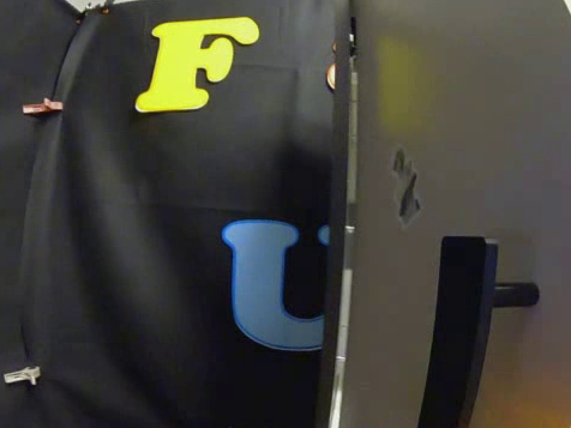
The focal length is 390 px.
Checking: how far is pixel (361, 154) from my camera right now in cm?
36.7
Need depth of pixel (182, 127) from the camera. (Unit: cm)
90.4
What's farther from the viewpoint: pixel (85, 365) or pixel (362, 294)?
pixel (85, 365)
